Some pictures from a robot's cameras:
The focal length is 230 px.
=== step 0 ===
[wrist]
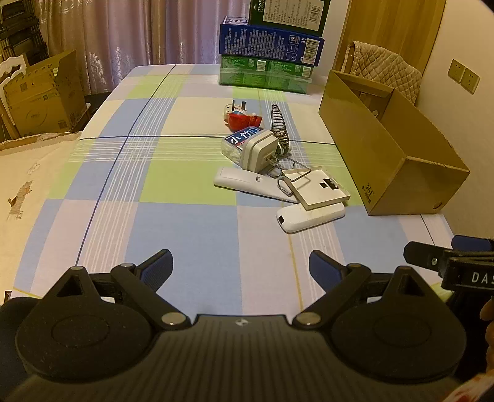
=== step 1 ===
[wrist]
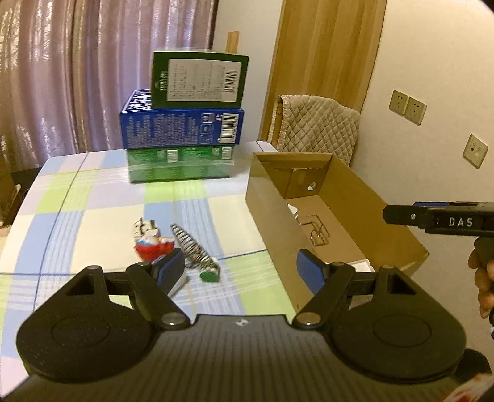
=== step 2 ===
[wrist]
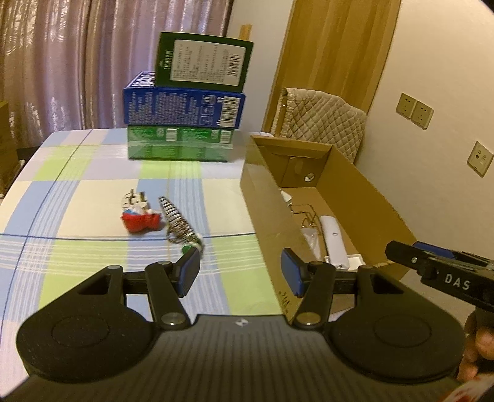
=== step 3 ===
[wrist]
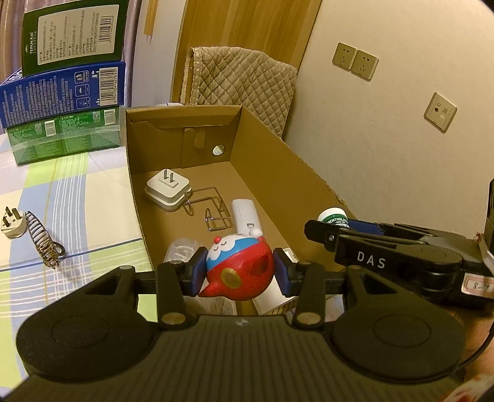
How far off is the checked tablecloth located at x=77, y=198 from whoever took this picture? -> Roughly 320 mm.
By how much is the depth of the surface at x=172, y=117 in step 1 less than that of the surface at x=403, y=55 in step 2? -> 182 mm.
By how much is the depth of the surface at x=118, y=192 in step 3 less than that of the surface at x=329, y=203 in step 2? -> 180 mm.
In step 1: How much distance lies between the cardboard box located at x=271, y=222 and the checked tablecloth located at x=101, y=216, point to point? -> Roughly 355 mm.
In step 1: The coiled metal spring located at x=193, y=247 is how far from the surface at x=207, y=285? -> Roughly 68 mm.
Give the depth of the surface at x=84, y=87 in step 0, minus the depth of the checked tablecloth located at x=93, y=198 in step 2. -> 964 mm.
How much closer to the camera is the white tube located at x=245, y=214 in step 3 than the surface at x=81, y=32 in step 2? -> 500 mm.
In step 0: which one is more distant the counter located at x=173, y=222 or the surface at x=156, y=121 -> The surface at x=156, y=121.
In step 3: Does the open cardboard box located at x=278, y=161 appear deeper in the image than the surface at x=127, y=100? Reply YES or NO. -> NO.
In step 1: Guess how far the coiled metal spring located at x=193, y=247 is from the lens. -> Roughly 367 mm.
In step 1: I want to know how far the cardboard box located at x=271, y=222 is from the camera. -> Roughly 401 mm.
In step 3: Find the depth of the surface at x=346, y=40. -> Roughly 606 mm.
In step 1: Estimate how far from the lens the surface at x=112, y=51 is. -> Roughly 1011 mm.
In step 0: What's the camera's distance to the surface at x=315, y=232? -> Roughly 322 mm.
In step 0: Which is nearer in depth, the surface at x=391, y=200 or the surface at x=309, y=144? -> The surface at x=391, y=200.
